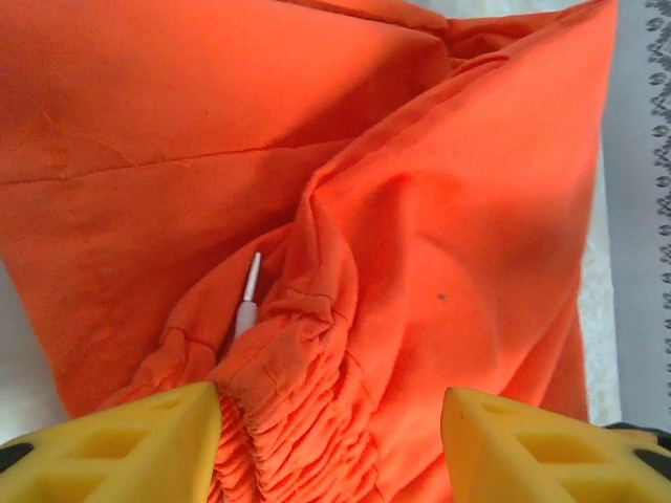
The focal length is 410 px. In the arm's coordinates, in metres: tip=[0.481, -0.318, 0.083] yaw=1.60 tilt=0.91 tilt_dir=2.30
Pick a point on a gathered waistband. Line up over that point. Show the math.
Gathered waistband: pixel (294, 430)
Going straight down, the gripper lands at: (312, 399)
Error right in the image ≈ -0.004 m
Error up in the image ≈ -0.006 m
Image right, in the arm's axes = (cos(yaw), sin(yaw)) = (cos(1.60), sin(1.60)) = (-0.029, 1.000)
Image up, in the arm's axes = (-sin(yaw), cos(yaw)) = (-1.000, -0.029)
Move = error right × image right + error up × image up = -0.004 × (-0.029, 1.000) + (-0.006) × (-1.000, -0.029) = (0.006, -0.004) m
Target = tip + move = (0.481, -0.318) + (0.006, -0.004) = (0.487, -0.322) m
Distance to move = √(0.006² + (-0.004)²) = 0.007 m
Lined up to begin with (within 0.02 m)? 0.007 < 0.02, so yes
